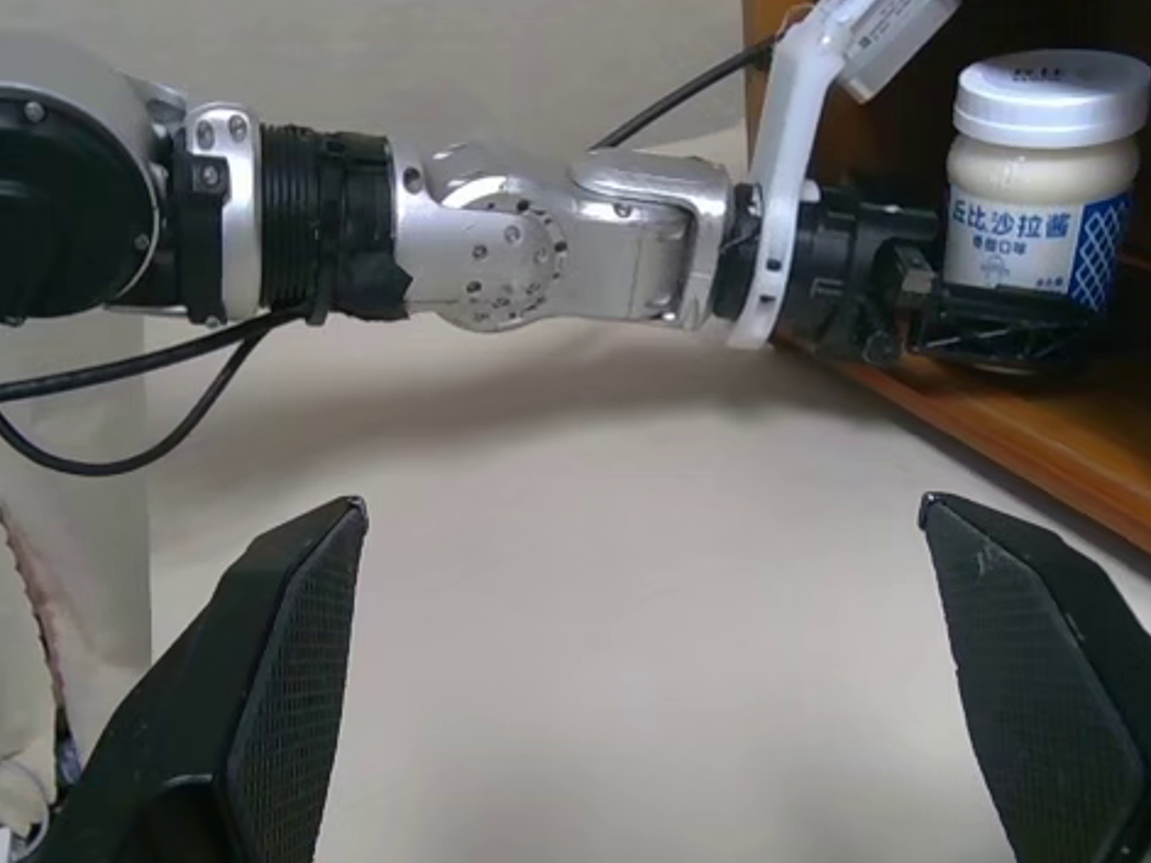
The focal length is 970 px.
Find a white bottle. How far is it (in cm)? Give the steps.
Position in the image: (1044, 157)
Edge pixels: (1019, 286), (1061, 53)
Span in the image = sqrt((1061 - 1019)^2 + (286 - 53)^2) = 237 px
True span: about 7.4 cm
Distance from the camera = focal length * true span / span in the image = 970 * 7.4 / 237 = 30.3 cm
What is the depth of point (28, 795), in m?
1.170
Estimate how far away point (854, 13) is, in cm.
28.3
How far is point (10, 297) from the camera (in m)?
0.261
